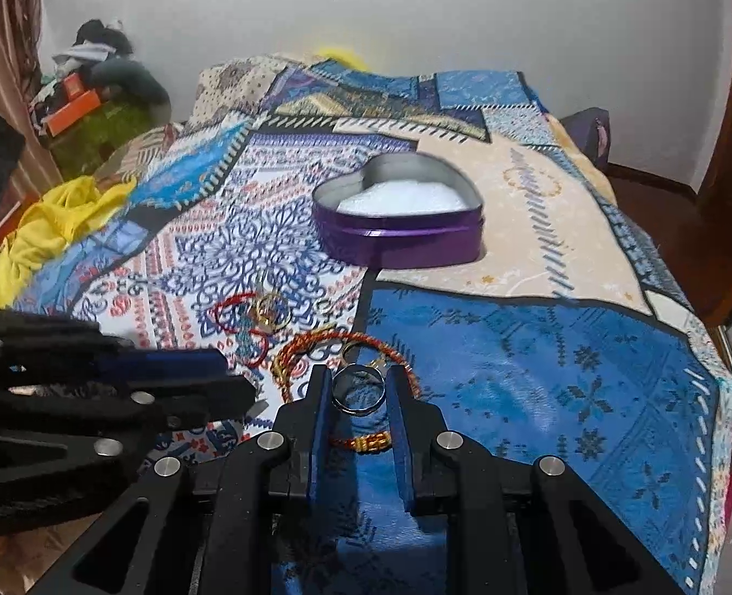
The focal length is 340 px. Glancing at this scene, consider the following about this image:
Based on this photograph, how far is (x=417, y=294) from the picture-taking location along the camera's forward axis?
16.7cm

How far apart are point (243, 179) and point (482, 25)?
1329 millimetres

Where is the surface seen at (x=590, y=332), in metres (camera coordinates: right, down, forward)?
(0.106, 0.017, 0.132)

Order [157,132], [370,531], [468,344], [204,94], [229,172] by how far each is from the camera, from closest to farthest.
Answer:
[370,531] < [468,344] < [229,172] < [204,94] < [157,132]

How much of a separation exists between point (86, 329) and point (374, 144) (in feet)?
0.89

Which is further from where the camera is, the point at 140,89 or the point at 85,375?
the point at 140,89

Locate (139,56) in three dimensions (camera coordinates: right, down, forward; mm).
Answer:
(-1159, -1251, 1107)

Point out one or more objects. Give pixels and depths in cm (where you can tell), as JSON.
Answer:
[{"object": "purple heart tin", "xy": [399, 216], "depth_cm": 16.7}, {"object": "bed", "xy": [528, 369], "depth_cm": 12.6}, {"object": "silver ring", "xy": [358, 391]}]

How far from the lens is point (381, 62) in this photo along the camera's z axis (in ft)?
3.83

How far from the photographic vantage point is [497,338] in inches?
5.49

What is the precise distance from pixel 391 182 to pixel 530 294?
0.12 meters

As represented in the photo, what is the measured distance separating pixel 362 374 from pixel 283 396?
1.39 inches

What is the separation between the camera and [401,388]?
0.10m

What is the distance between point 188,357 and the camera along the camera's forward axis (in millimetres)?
127

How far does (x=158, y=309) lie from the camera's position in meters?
0.16

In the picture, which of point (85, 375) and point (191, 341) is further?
point (191, 341)

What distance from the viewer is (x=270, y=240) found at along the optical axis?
0.22 metres

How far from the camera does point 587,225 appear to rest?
0.20 metres
